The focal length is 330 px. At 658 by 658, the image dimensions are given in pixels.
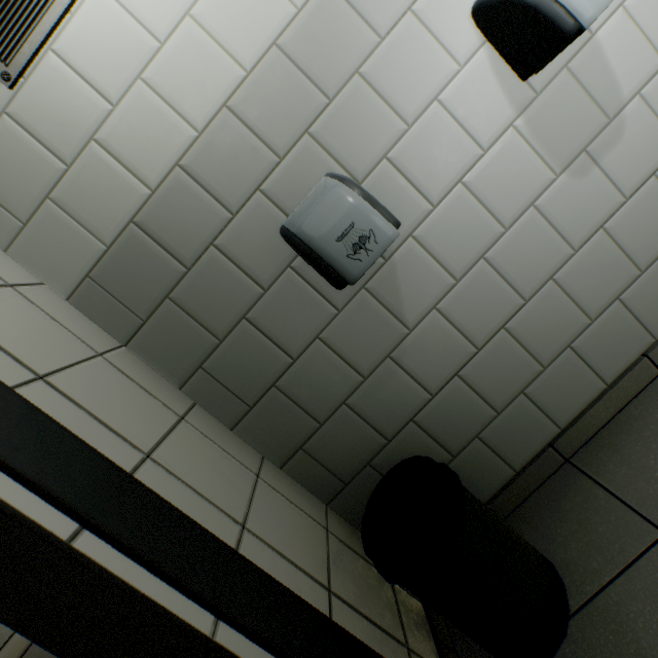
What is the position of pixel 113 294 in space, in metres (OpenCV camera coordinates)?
(-0.77, -0.12, 1.17)

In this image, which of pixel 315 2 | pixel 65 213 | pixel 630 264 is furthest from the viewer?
pixel 630 264

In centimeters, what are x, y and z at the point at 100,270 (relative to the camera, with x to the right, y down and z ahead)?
(-81, -20, 116)

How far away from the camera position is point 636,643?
86 centimetres

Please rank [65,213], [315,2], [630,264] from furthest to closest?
[630,264], [65,213], [315,2]

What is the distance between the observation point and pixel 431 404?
130cm

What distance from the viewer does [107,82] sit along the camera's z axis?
1.06 m

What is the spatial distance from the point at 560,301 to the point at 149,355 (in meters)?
1.56

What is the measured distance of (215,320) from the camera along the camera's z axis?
47.5 inches

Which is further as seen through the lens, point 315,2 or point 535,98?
point 535,98

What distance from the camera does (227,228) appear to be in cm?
115

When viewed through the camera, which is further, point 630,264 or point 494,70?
point 630,264

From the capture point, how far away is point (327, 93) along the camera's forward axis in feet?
3.59

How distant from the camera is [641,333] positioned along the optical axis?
50.6 inches

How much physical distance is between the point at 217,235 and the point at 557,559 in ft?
5.33

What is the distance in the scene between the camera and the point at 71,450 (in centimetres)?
73

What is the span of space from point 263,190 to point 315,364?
2.12ft

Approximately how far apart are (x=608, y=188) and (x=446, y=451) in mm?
1144

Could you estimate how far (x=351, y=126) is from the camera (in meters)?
1.12

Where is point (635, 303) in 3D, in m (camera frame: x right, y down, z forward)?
(1.18, -0.10, 1.26)

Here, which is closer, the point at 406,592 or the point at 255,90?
the point at 255,90

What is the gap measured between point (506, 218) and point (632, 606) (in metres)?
1.22

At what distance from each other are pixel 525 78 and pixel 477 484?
1504mm
